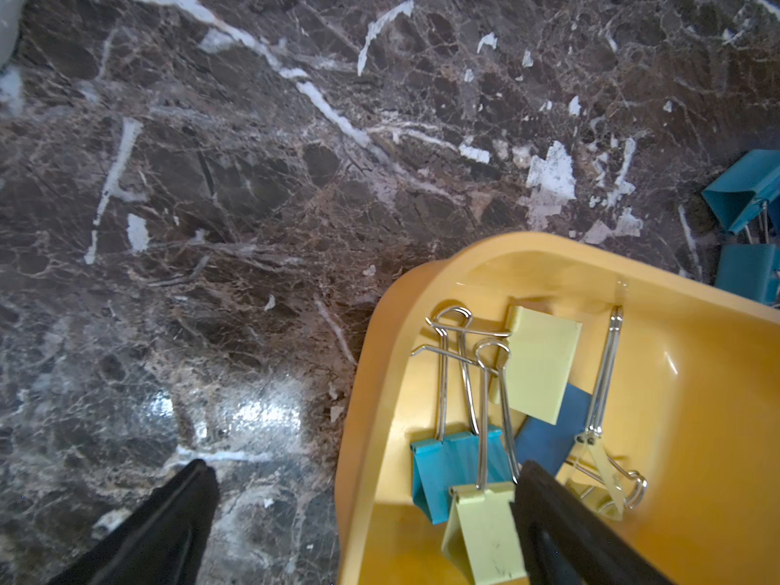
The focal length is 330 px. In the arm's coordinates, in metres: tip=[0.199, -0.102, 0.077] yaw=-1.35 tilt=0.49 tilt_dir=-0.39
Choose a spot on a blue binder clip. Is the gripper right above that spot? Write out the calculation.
Blue binder clip: pixel (738, 191)
Where the gripper would land: (365, 476)
Error right in the picture ~ 0.267 m
Error up in the picture ~ 0.100 m
Picture right, in the arm's axes = (cos(yaw), sin(yaw)) = (cos(-1.35), sin(-1.35)) = (0.219, -0.976)
Picture up, in the arm's axes = (-sin(yaw), cos(yaw)) = (0.976, 0.219)
Move = error right * picture right + error up * picture up = 0.267 * (0.219, -0.976) + 0.100 * (0.976, 0.219) = (0.156, -0.239) m
New position = tip + move = (0.199, -0.102) + (0.156, -0.239) = (0.355, -0.341) m
Length of the move = sqrt(0.156**2 + (-0.239)**2) = 0.285 m
Lined up (within 0.02 m)? 0.285 >= 0.02, so no
